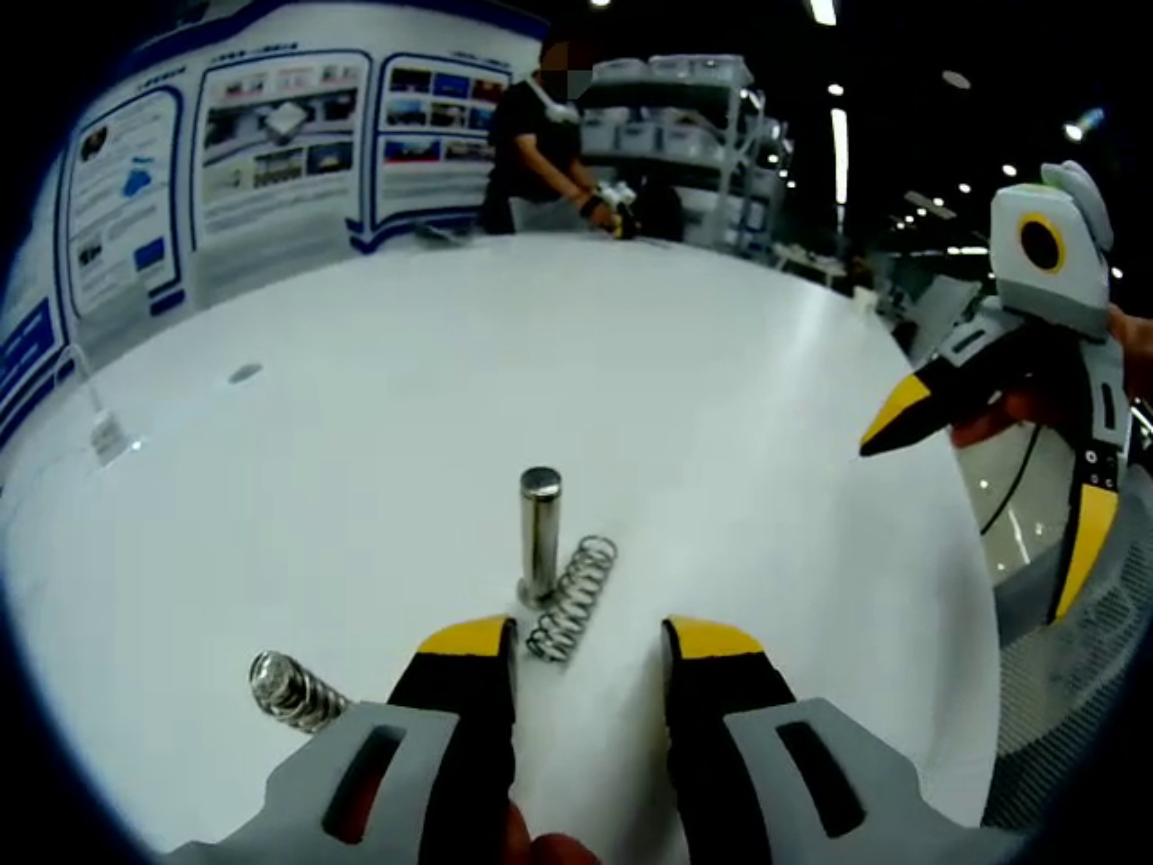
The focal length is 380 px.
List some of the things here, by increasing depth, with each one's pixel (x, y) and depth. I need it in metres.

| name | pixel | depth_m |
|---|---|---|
| silver metal pin | [541, 487] | 0.101 |
| metal spring | [557, 633] | 0.118 |
| white plastic bin | [694, 145] | 1.696 |
| white plastic bin | [638, 137] | 1.859 |
| white plastic bin | [599, 136] | 1.983 |
| white plastic bin | [766, 182] | 2.298 |

